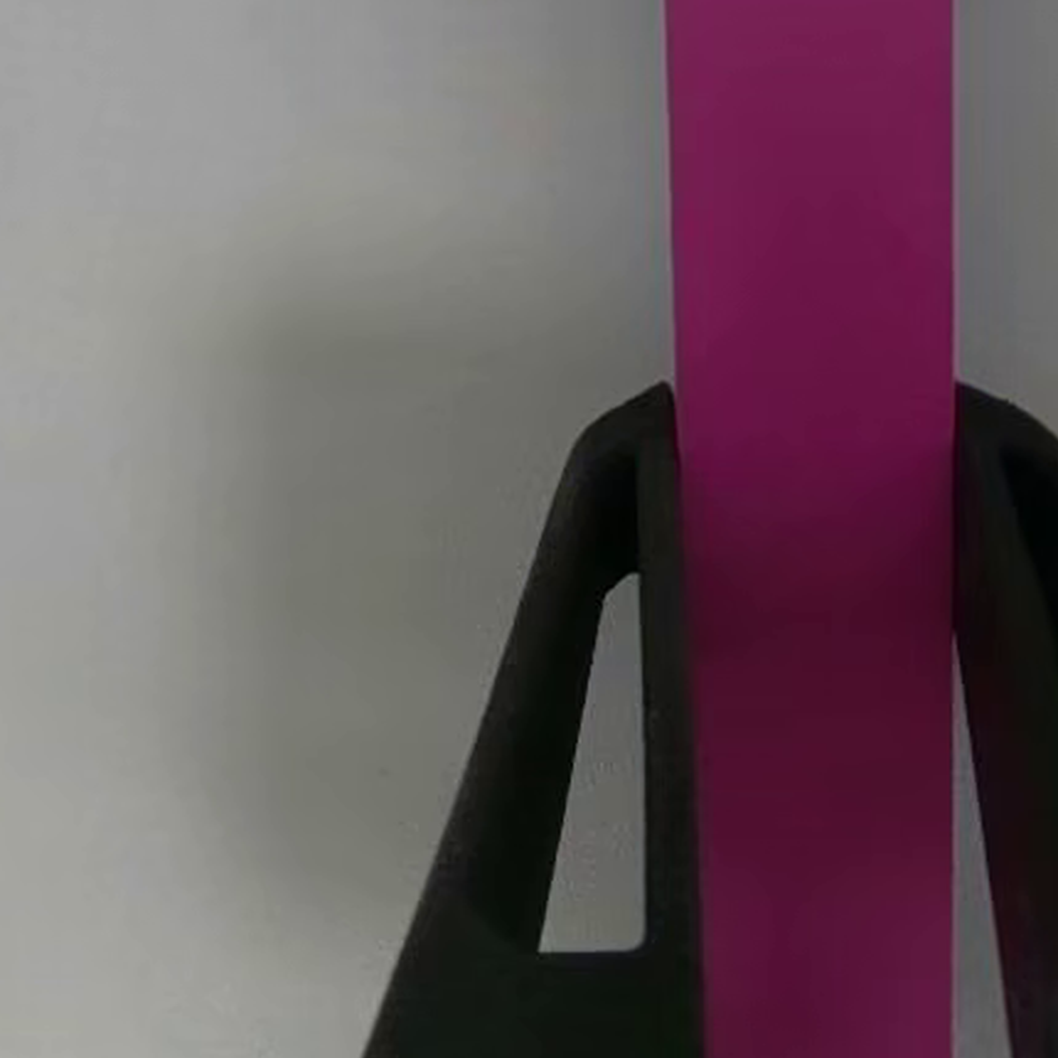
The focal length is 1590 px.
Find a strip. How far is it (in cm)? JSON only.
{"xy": [805, 134], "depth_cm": 10.4}
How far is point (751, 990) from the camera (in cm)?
11.9
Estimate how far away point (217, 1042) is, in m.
0.142
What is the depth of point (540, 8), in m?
0.126
